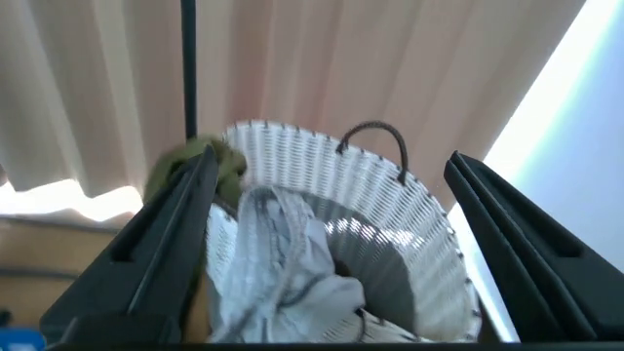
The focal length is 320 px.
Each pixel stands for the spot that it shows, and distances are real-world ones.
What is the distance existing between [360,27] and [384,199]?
42.9cm

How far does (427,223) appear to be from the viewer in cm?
55.5

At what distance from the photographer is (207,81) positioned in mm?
809

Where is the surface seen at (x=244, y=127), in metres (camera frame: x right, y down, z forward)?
(-0.142, -0.107, 0.692)

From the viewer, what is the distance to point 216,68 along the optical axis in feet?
2.606

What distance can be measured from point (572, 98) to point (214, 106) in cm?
88.0

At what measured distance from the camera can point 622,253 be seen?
596 mm

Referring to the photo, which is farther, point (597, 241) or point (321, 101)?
point (321, 101)

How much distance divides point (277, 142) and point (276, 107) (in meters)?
0.210

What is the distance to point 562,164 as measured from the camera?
73.0 centimetres

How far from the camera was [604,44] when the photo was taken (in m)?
0.673

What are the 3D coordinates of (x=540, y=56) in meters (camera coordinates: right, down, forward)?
(0.576, -0.300, 0.776)

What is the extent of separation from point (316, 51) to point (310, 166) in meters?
0.310

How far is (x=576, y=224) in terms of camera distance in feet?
2.232

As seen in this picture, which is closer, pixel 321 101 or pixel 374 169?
pixel 374 169

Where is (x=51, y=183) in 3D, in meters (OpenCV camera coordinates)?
(-0.739, 0.021, 0.897)

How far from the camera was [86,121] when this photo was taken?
2.662 ft

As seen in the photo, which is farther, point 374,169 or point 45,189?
point 45,189

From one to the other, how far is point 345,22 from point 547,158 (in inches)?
23.42

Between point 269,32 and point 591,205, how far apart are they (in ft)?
2.653

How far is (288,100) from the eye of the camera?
0.881m
